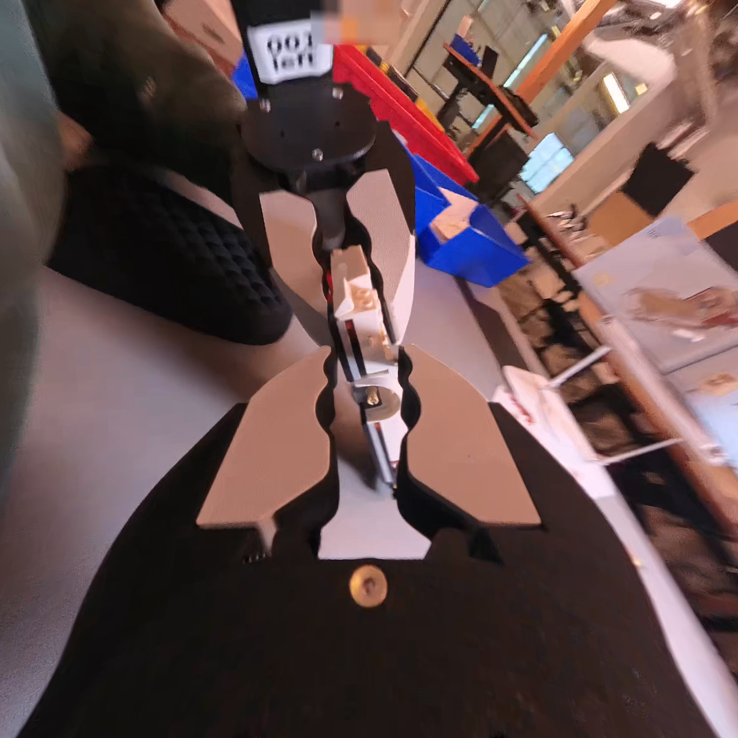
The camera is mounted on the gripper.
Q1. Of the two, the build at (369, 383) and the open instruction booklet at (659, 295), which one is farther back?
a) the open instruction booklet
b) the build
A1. a

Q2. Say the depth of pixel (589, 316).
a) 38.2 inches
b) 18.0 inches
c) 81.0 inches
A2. b

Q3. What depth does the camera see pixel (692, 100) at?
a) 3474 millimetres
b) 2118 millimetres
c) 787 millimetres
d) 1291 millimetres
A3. a

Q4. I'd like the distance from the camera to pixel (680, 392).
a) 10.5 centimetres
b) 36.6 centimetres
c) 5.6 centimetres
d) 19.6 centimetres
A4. b

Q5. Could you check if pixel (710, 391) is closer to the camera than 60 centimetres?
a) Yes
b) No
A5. a

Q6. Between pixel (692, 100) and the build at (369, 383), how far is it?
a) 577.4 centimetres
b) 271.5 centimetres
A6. a

